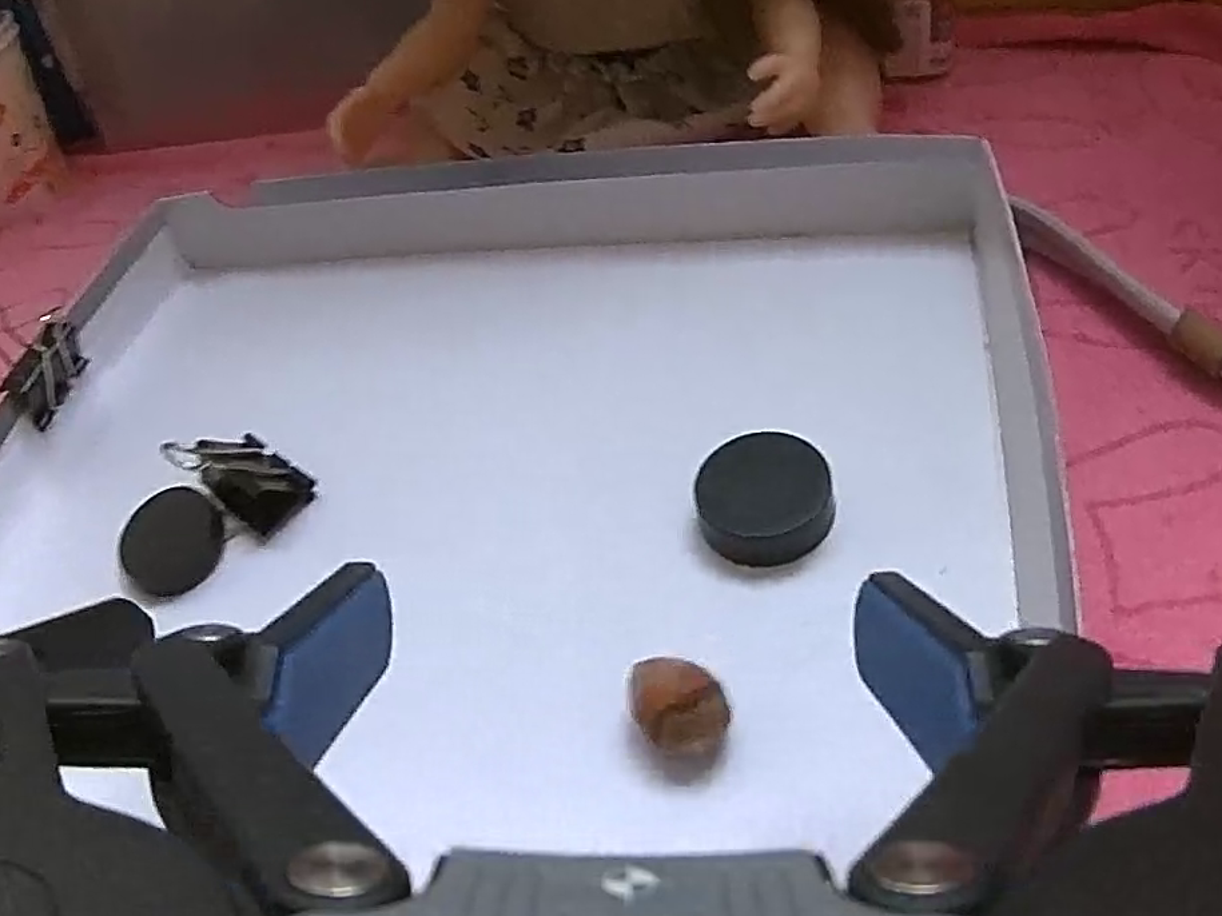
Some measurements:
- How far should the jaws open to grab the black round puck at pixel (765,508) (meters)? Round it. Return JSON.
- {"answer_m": 0.03}
